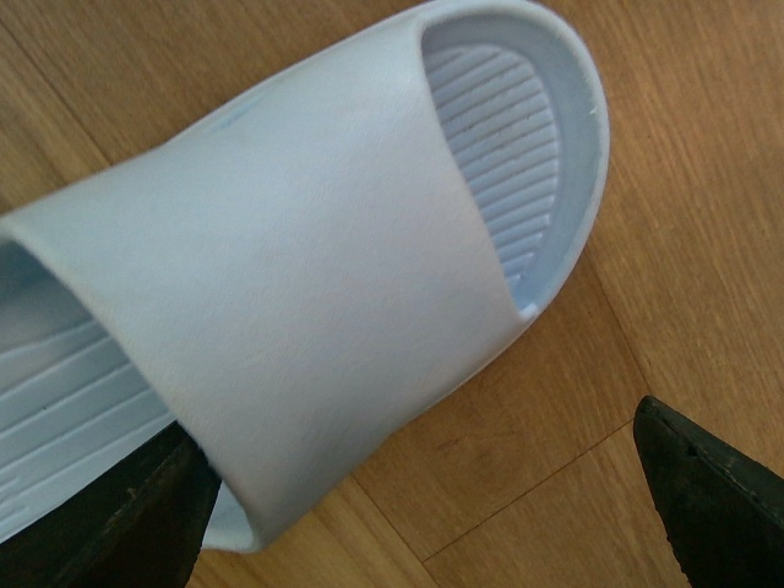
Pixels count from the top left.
1. From the camera's viewpoint, should the pale blue rubber slide be moved right or left to close the sideways gap to the ribbed footbed?
right
2. Suppose the ribbed footbed gets towed away from the pale blue rubber slide. Which side of the ribbed footbed is at the back, left or right?
left
3. If y grows downward from the top of the photo, does the pale blue rubber slide have a bigger y than the ribbed footbed?
yes
4. If rows were numbered upward starting from the bottom edge, which of the pale blue rubber slide or the ribbed footbed would be in a higher-numbered row?
the ribbed footbed
